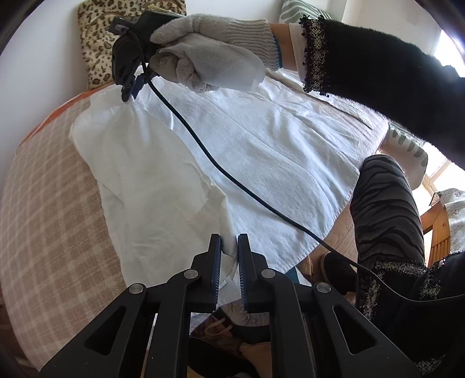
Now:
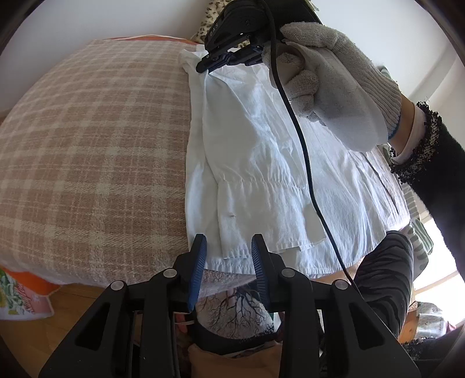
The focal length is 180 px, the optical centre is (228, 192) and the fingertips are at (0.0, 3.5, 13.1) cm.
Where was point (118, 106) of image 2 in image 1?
[53, 201]
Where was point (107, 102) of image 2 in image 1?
[46, 202]
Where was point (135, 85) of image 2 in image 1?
[56, 173]
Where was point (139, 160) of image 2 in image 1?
[80, 234]
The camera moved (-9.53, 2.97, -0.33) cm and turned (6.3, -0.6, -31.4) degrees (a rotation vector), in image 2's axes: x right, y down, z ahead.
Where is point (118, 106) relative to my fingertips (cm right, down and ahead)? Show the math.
In image 1: (53, 201)
Lens distortion: too large to triangulate
Estimated depth ~ 16.5 cm
Right of the camera ~ -12.9 cm
Down from the camera ~ -10.1 cm
From the fingertips = (right, down, depth) - fingertips = (-12.9, -10.1, 16.5) - (0.0, 3.5, 13.1) = (-12.9, -13.6, 3.4) cm
Between the fingers? no
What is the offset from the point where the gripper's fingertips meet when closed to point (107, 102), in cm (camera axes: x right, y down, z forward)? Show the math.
In image 1: (46, 202)
Lens distortion: too large to triangulate
Estimated depth ~ 16.3 cm
Right of the camera ~ -14.9 cm
Down from the camera ~ -11.1 cm
From the fingertips = (right, down, depth) - fingertips = (-14.9, -11.1, 16.3) - (0.0, 3.5, 13.1) = (-14.9, -14.6, 3.2) cm
Between the fingers? no
